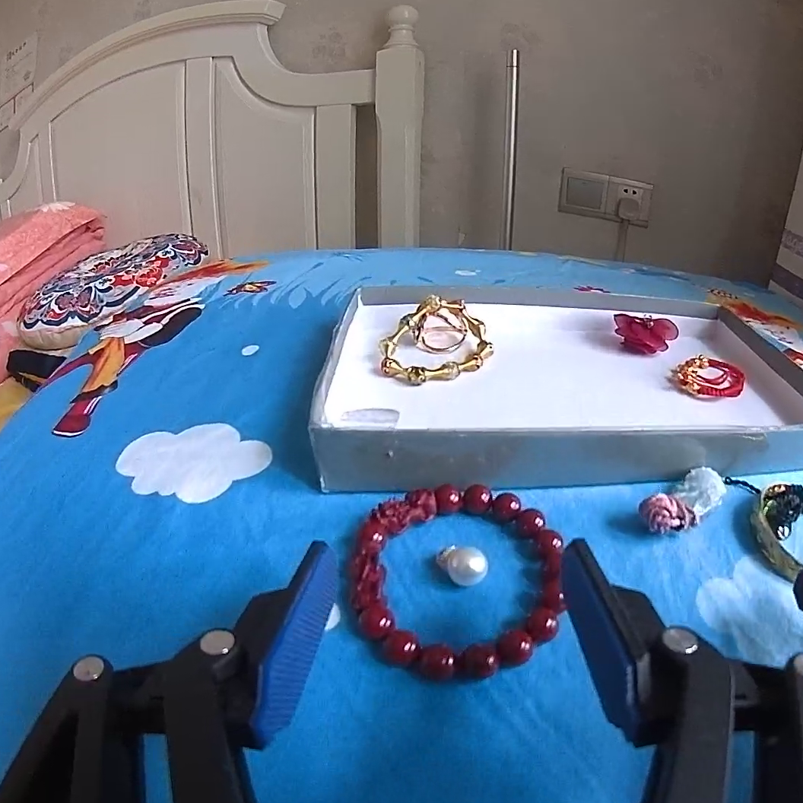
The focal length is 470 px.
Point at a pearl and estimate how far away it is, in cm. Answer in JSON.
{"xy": [465, 563], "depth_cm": 15.0}
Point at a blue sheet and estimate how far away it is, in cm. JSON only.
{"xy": [406, 797], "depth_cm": 9.5}
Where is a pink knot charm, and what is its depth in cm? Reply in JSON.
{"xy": [664, 512], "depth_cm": 16.2}
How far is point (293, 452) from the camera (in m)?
0.210
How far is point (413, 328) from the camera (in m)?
0.273
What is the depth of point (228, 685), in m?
0.065
